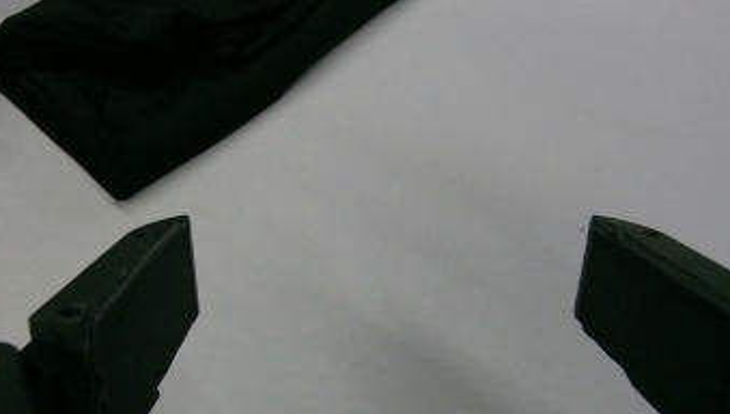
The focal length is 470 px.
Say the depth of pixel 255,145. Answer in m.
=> Roughly 0.190m.
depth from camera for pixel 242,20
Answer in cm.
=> 20.3cm.
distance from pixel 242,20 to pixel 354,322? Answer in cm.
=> It's about 14.1cm.
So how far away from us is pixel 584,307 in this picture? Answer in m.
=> 0.097m.
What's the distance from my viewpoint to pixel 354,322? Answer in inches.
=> The camera is 5.7in from pixel 354,322.
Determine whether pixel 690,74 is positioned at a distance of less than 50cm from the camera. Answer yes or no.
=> Yes.
